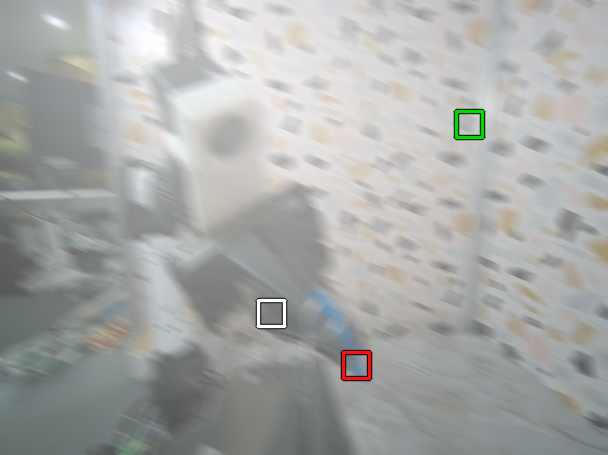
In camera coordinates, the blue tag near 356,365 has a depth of 11.1 centimetres.
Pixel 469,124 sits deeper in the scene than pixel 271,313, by 57.8 centimetres.
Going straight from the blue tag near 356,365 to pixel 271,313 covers 6.7 centimetres.
